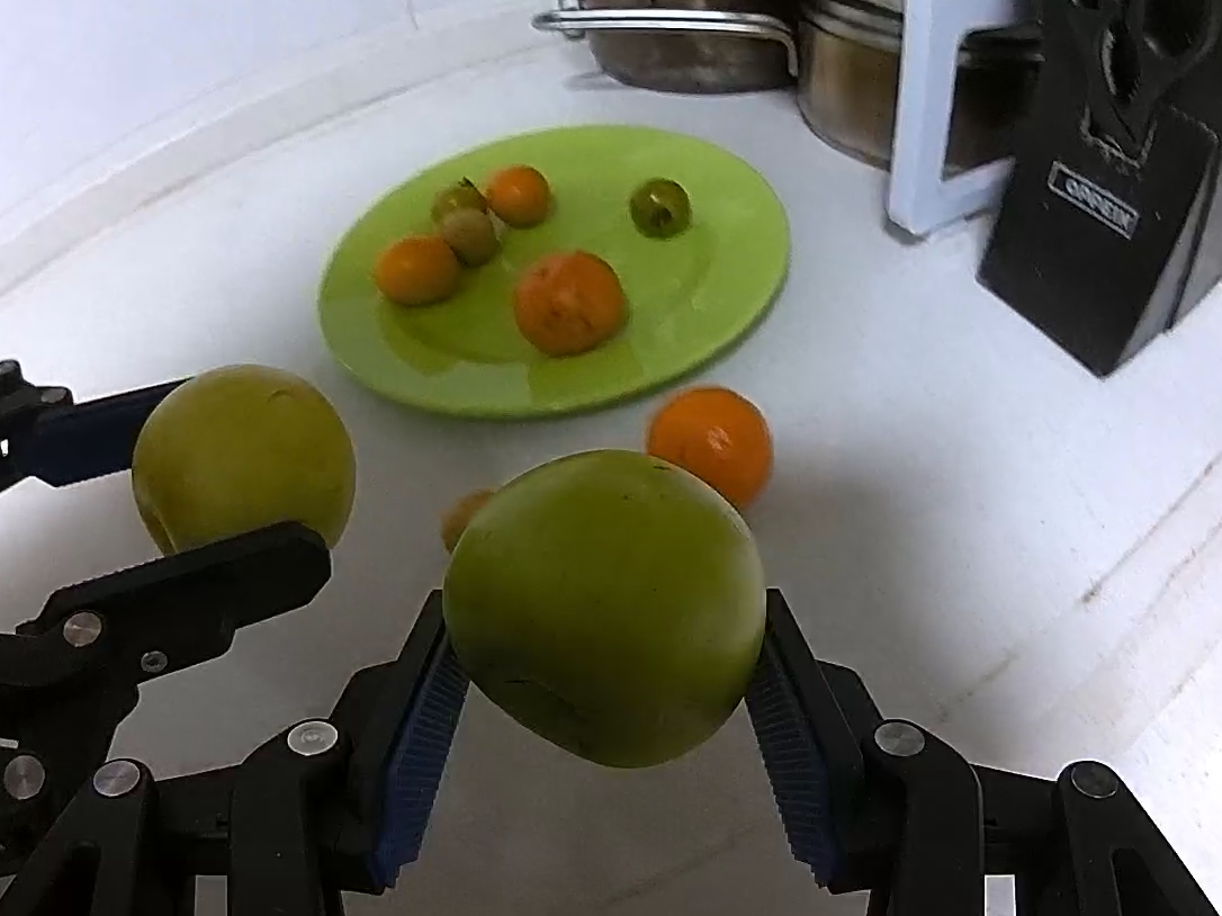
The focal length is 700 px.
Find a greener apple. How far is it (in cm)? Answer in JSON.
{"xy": [607, 608], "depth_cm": 8.5}
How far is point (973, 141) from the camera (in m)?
0.320
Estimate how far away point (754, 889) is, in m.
0.148
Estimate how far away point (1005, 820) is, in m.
0.061
